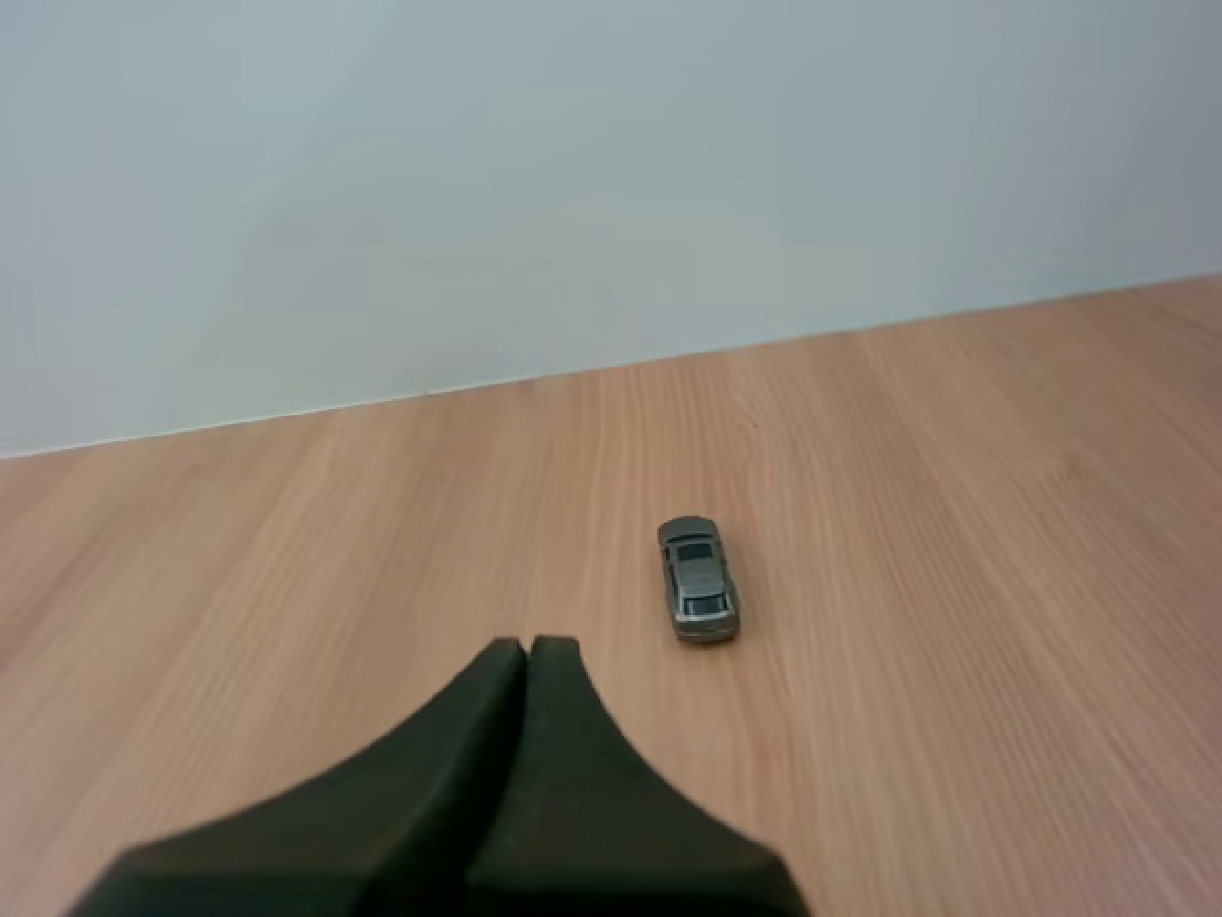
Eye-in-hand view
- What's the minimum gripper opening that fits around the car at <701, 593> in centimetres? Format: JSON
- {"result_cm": 2.5}
